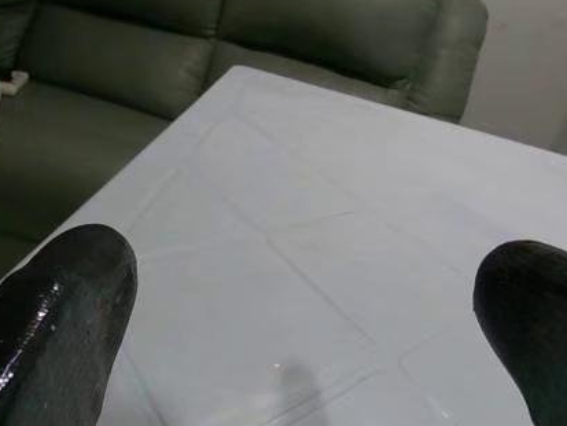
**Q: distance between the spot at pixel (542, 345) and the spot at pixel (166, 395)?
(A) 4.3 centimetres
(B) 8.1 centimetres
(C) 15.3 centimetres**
(C)

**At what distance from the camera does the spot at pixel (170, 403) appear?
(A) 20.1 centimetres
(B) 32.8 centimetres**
(A)

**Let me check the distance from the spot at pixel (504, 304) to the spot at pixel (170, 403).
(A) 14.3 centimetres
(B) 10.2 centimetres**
(A)

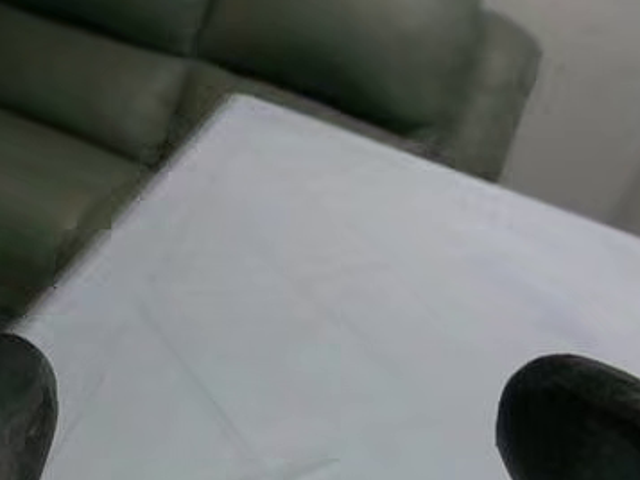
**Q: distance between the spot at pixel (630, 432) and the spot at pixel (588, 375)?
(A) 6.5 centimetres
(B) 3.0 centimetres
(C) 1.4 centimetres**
(C)

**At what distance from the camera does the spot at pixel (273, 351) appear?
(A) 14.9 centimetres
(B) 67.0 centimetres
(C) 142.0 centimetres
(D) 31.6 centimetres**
(D)

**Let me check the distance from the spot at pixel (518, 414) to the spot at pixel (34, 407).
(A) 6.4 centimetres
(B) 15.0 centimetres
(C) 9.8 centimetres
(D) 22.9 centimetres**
(A)

